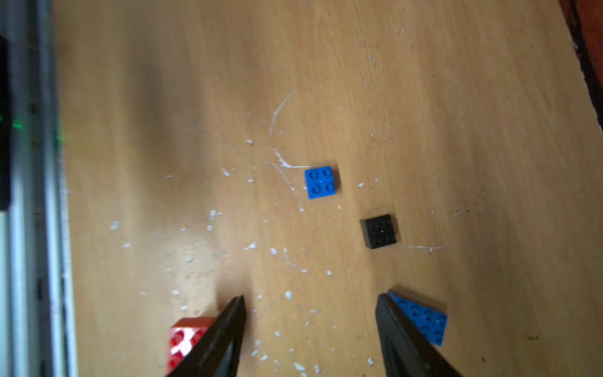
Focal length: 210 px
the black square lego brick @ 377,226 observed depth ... 9 inches.
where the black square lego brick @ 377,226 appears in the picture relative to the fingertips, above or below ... Above.
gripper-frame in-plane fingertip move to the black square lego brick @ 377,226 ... Right by 3 inches and down by 2 inches.
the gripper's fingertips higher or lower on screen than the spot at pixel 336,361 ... Higher.
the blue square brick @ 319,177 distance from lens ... 10 inches.
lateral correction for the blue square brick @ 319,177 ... Right.
